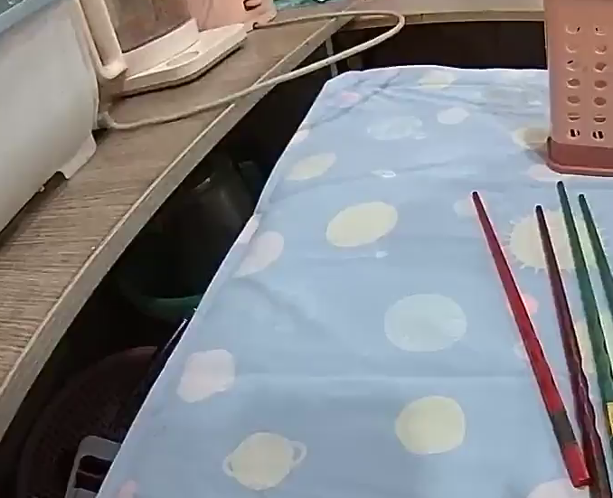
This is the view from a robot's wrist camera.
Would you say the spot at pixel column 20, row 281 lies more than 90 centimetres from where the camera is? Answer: No.
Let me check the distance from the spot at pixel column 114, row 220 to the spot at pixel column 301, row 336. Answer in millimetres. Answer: Roughly 177 millimetres in a straight line.
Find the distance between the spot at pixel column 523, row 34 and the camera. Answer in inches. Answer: Estimated at 28.2 inches.
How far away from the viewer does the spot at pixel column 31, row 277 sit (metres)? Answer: Its depth is about 0.384 metres.
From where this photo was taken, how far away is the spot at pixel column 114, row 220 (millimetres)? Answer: Depth: 403 millimetres.
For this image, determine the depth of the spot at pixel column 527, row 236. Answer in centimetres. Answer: Estimated at 34.6 centimetres.
